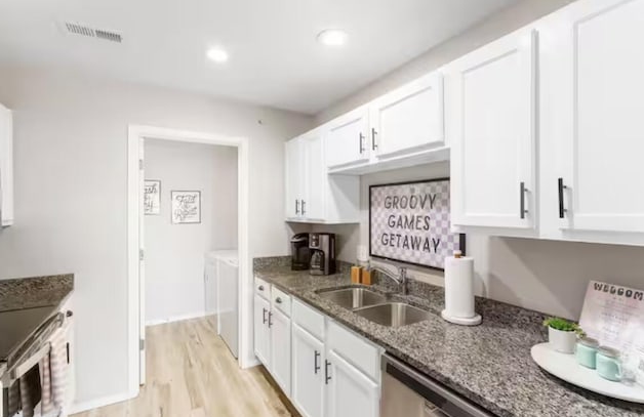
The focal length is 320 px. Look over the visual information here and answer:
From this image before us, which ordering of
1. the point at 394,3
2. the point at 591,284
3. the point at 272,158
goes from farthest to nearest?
1. the point at 272,158
2. the point at 394,3
3. the point at 591,284

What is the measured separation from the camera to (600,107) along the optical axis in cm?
105

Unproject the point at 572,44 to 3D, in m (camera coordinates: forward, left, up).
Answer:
(1.12, -0.86, 0.56)

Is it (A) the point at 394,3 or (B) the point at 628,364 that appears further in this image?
(A) the point at 394,3

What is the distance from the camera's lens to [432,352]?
1300 millimetres

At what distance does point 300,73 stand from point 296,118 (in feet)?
3.11

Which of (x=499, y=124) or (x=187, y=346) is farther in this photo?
(x=187, y=346)

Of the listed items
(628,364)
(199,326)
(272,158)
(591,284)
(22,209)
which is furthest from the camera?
(199,326)

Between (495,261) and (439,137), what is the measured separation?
73 centimetres

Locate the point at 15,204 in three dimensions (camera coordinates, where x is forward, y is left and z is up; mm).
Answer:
(2221, 2120, 28)

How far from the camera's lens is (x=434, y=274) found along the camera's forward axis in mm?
2065

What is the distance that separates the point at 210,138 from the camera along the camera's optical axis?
289 centimetres

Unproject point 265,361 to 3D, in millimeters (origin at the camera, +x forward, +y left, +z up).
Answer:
(2807, 496, -1332)

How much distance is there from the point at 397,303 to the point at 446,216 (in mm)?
634

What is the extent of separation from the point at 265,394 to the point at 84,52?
281cm

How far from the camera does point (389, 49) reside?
6.80ft

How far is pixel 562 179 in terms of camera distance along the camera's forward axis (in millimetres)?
1144

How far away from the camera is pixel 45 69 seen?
2319mm

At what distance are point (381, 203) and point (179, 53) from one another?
1759mm

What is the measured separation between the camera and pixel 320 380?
78.0 inches

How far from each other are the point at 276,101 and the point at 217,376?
2569 mm

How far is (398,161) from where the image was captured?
6.40 feet
